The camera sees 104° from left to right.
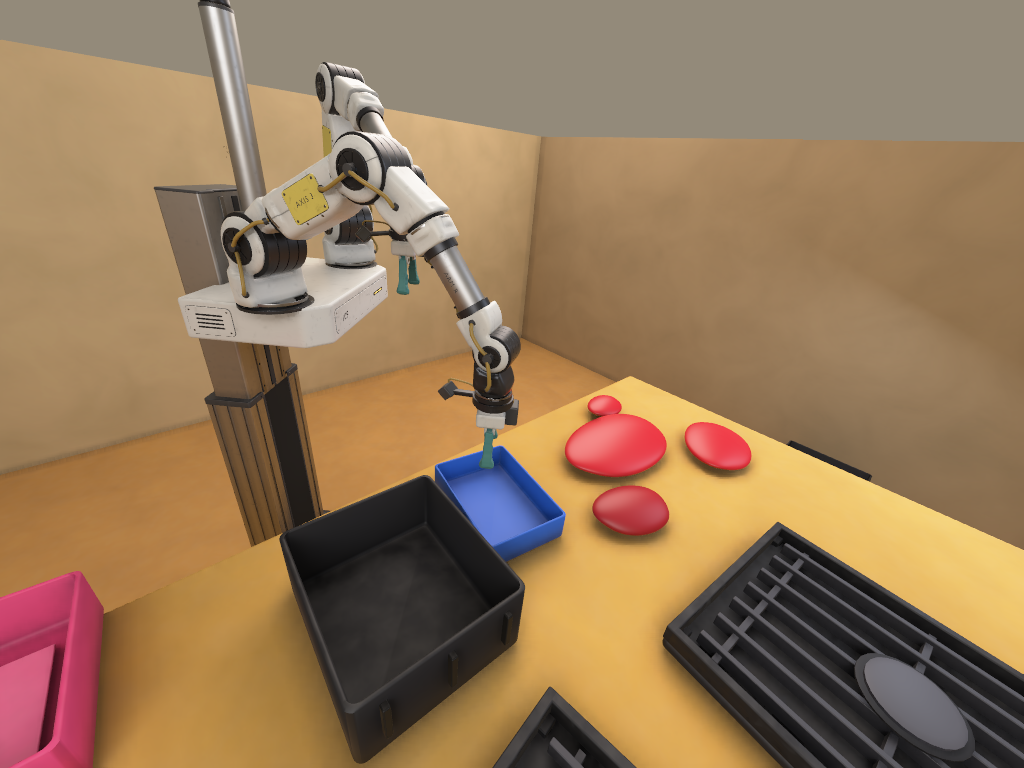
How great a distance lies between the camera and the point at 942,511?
2.012 metres

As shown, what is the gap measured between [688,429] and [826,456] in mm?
1572

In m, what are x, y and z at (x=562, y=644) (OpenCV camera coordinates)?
(0.080, 0.413, 0.639)

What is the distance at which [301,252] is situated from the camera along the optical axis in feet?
2.365

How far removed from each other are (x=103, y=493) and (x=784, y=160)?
145.01 inches

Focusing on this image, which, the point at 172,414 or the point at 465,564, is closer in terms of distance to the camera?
the point at 465,564

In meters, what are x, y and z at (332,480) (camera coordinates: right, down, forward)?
(-0.898, 0.483, 2.014)

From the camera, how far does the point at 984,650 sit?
0.634 metres

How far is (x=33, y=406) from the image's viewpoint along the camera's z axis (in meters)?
1.854

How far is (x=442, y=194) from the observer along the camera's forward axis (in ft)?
9.214

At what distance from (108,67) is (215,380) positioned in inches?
67.25

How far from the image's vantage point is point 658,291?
2803 mm

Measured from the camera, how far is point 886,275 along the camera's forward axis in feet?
6.357

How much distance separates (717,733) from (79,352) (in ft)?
8.981

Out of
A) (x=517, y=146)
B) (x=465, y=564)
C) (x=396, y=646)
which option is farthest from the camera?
(x=517, y=146)

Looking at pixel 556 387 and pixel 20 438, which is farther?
pixel 556 387

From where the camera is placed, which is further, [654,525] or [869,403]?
[869,403]

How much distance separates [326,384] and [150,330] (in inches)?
38.02

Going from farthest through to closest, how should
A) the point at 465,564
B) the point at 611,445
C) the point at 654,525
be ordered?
the point at 611,445 → the point at 654,525 → the point at 465,564

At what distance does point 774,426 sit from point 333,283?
102.70 inches

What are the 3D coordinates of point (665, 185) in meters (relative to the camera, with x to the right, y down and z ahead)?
(0.984, -1.273, 2.583)

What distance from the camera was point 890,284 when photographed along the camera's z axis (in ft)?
6.350

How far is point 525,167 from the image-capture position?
3.196m
